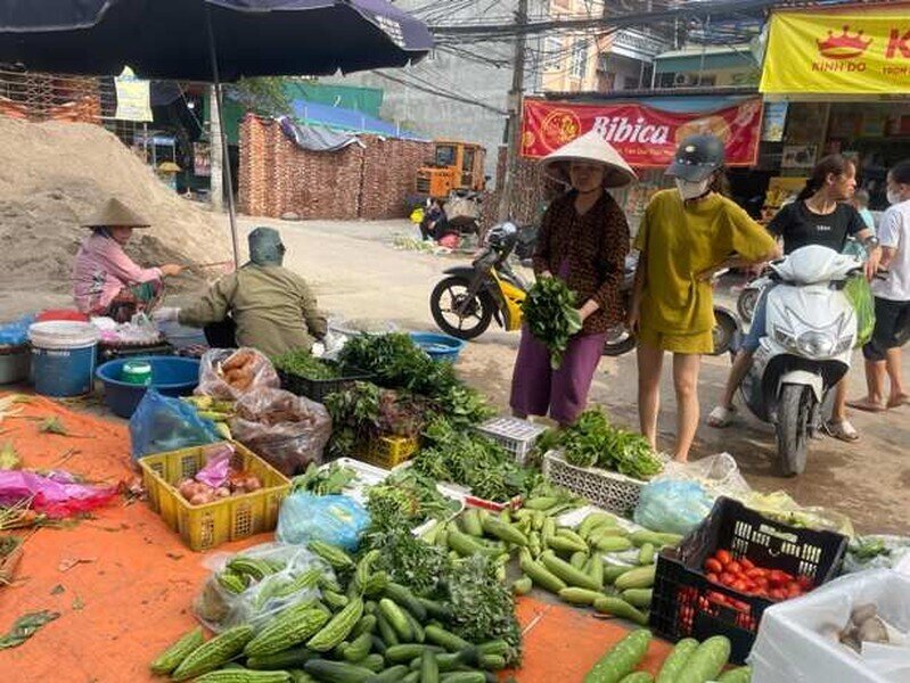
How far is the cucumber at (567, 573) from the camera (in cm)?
327.9
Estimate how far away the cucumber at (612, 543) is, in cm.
352.4
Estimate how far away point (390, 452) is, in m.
4.293
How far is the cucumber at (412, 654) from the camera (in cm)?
258.6
